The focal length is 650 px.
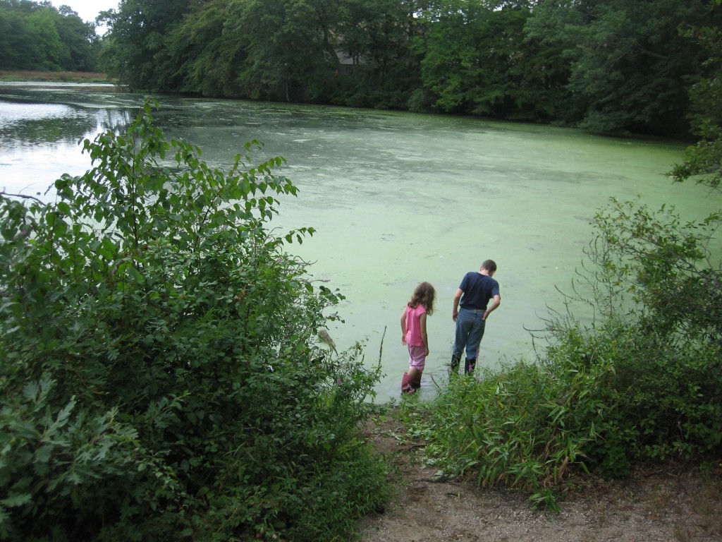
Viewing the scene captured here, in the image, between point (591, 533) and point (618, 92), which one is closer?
point (591, 533)

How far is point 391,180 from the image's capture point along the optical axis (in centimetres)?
1185

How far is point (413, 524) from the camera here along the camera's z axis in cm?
286

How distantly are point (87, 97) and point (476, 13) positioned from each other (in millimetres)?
19031

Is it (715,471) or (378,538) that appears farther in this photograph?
(715,471)

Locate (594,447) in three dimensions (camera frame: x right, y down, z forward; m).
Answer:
(1.20, 0.90, 3.32)

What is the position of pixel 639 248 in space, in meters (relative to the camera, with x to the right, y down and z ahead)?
(3.35, -0.28, 7.79)

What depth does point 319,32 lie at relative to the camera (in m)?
34.4

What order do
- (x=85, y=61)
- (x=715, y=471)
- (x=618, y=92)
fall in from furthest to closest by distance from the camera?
(x=85, y=61) > (x=618, y=92) > (x=715, y=471)

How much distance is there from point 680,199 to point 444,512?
9.59m

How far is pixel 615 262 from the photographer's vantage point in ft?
23.7

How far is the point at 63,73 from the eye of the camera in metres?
54.8

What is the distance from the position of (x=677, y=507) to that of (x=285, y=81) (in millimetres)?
34651

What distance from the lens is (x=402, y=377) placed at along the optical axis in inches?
195

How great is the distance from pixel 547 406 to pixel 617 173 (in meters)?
11.4

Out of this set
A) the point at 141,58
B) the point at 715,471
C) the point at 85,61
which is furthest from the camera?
the point at 85,61

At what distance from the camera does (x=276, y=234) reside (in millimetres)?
7484

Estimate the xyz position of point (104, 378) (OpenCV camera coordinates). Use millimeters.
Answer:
(-948, 398, 2395)

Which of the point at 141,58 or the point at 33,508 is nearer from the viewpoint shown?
the point at 33,508

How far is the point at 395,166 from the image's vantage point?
13438 millimetres

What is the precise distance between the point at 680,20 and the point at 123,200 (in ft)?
71.3

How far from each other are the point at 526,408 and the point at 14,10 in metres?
76.7

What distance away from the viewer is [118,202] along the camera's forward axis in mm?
2865
